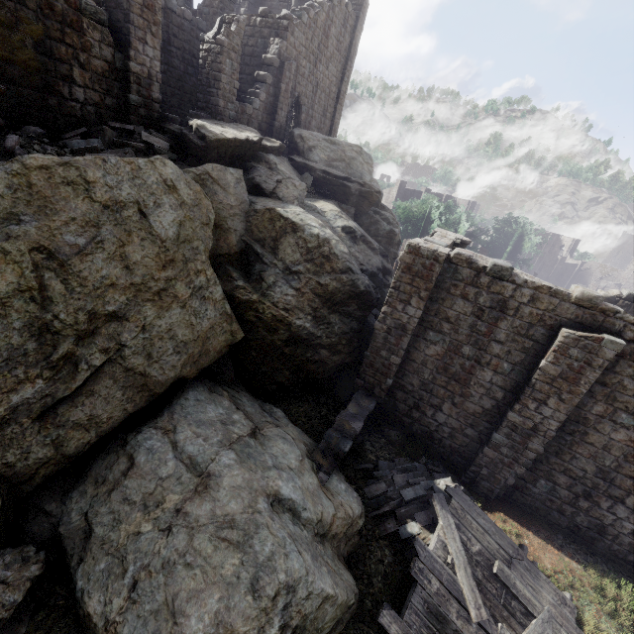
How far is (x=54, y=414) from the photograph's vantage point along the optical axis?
267 inches

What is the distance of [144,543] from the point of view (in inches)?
238

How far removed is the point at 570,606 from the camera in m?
8.20

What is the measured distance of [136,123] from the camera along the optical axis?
12.0m

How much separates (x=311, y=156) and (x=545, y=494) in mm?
20402

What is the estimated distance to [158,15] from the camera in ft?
36.9

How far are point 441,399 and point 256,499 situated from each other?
7.65 metres

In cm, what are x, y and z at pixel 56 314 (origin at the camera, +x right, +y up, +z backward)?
(-557, 5, -679)

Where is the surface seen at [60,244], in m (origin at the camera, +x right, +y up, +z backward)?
(-5.59, 1.59, -6.92)

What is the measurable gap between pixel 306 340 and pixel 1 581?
915cm

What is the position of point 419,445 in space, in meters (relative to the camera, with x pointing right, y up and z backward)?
(4.08, -5.10, -12.61)

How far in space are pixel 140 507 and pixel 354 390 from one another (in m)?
8.29

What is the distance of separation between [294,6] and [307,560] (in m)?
35.2

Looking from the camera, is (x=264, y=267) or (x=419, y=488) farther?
(x=264, y=267)

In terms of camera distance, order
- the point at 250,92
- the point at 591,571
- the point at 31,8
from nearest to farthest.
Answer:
1. the point at 31,8
2. the point at 591,571
3. the point at 250,92

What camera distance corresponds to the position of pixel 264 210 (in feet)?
38.1

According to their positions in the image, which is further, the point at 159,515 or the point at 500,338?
the point at 500,338

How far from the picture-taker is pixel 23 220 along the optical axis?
21.4 ft

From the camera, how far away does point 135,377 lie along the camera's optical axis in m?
8.04

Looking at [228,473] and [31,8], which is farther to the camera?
[31,8]

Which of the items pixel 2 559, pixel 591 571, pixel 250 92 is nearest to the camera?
pixel 2 559

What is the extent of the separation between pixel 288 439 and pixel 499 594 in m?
6.34

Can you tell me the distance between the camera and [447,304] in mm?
10562
